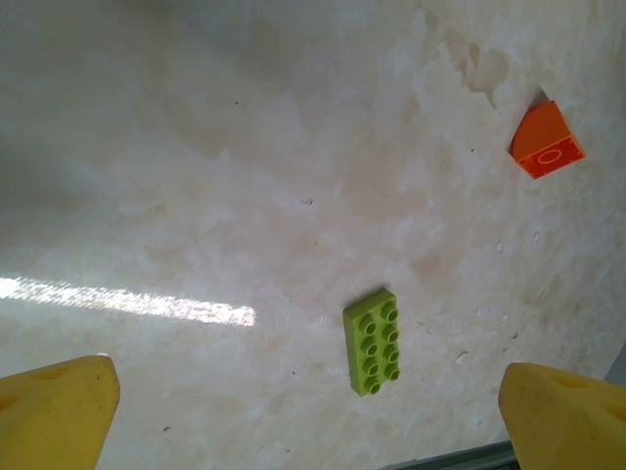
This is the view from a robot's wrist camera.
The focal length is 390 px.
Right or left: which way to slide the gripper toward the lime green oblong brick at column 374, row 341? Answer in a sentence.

Horizontally, the lime green oblong brick at column 374, row 341 is offset from the gripper to the right.

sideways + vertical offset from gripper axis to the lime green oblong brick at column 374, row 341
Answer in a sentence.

The in-plane displacement from the gripper axis to the lime green oblong brick at column 374, row 341 amounts to 0.037 m right and 0.076 m down.

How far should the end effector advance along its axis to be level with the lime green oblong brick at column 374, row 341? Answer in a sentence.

The gripper's remaining advance to be level with the lime green oblong brick at column 374, row 341 is 0.101 m.

